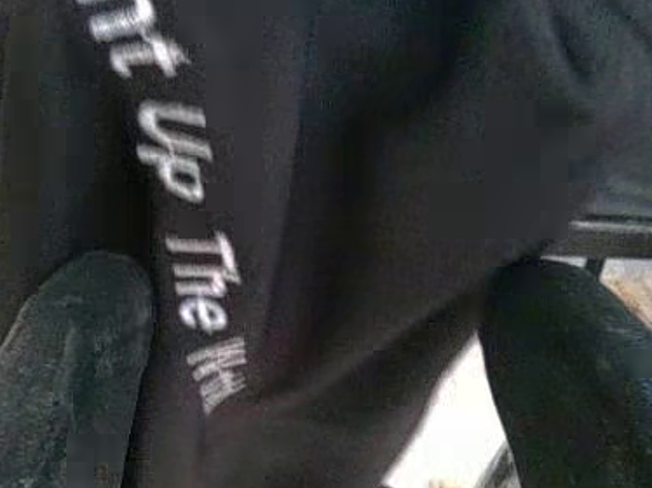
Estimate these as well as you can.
**How far from the camera would you say point (124, 366) is?**
0.079 m

**How far back from the lens is point (46, 288)?**
0.082 m

**Under 0.2 m from the camera, point (314, 161)?**
yes

**Is point (570, 129) nearer than 0.04 m to the camera or not?**
no

**If I'm looking through this camera, how far away is point (241, 203)?**
0.094 m

**0.04 m: is point (175, 82) farther than that from the camera?**
yes

**Distance of point (178, 2) from the lens?**
0.078 m

